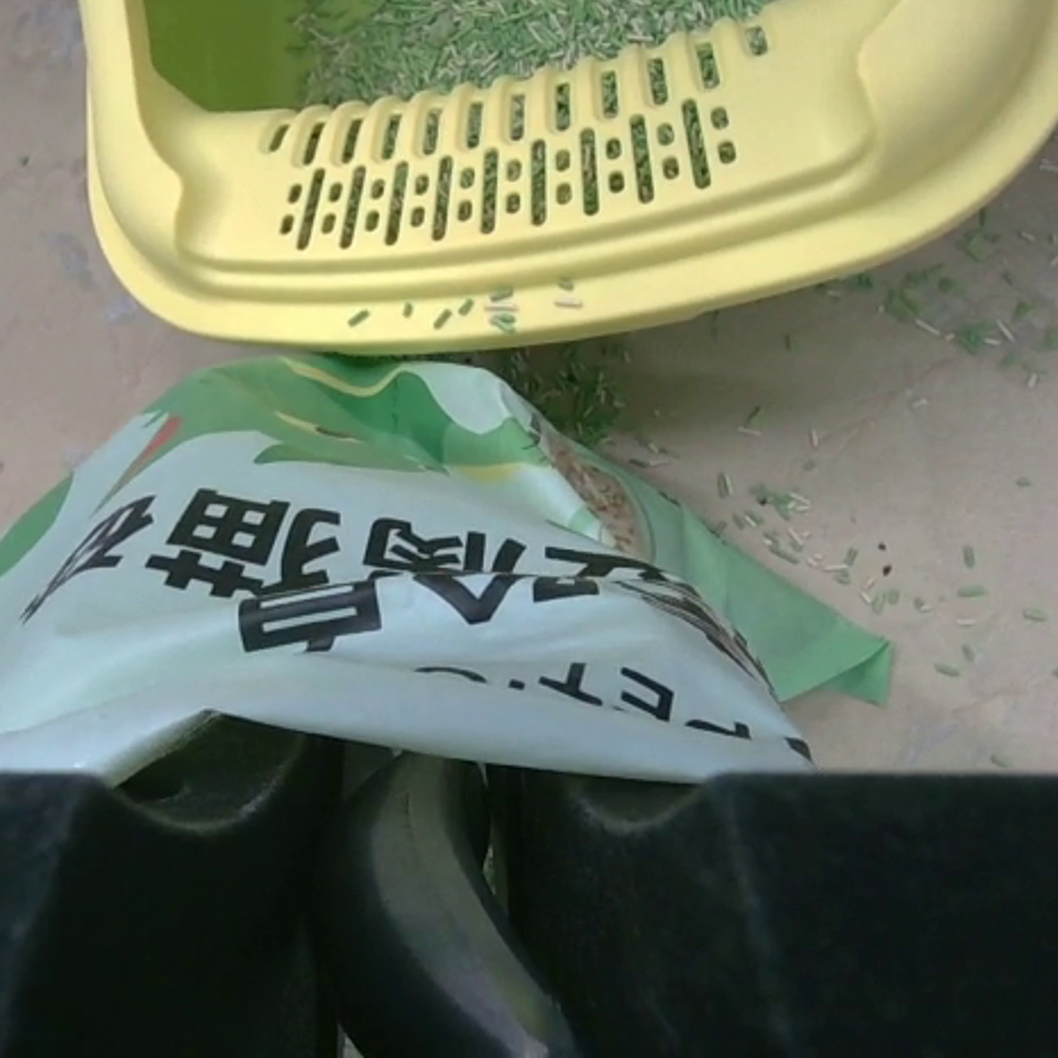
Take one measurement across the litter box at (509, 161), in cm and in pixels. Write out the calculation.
Physical span ≈ 24.6 cm
Opposite edges: (89, 161), (1029, 161)
Apparent span = 1029 - 89 = 940 px
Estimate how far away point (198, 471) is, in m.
0.168
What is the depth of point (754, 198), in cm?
20.4
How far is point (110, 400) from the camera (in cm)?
37.9
